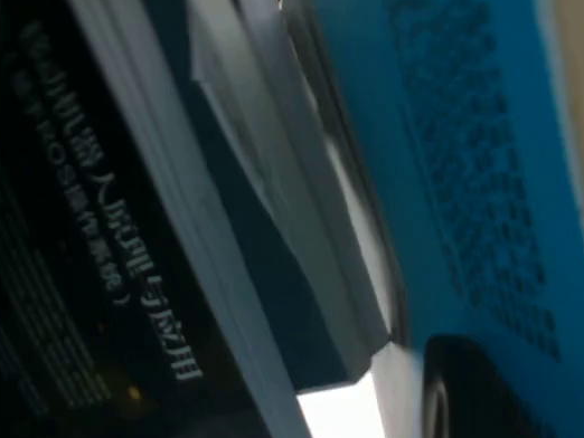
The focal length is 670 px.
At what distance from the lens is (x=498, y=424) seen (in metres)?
0.082

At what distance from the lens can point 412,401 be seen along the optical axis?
13.8cm

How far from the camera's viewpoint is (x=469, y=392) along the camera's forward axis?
0.089m

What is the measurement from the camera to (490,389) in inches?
3.57

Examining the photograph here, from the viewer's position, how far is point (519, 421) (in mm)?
83

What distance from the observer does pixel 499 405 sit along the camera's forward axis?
0.086 meters

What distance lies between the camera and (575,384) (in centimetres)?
8.6

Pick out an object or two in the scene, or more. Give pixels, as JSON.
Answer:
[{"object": "blue cover", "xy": [470, 158]}]
